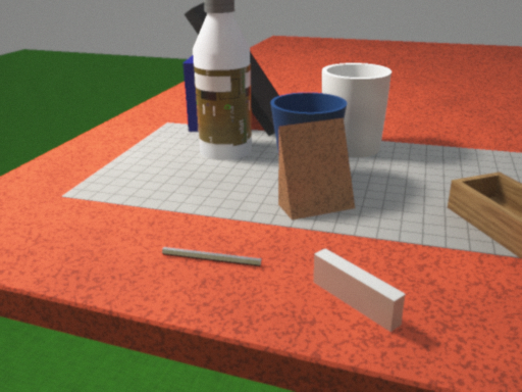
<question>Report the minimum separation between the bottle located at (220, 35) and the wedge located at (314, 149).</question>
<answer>11.8 cm</answer>
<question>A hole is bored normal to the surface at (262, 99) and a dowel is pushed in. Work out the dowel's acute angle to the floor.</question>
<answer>33 degrees</answer>
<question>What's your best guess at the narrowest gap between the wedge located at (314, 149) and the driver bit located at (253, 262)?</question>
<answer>6.9 cm</answer>
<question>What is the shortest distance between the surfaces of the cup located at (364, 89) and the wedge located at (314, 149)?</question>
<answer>8.8 cm</answer>
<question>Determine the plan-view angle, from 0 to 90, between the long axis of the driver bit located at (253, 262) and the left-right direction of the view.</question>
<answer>13 degrees</answer>
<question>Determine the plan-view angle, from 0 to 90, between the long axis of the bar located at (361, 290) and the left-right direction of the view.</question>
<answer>51 degrees</answer>
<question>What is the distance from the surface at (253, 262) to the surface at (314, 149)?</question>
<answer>12.2 cm</answer>
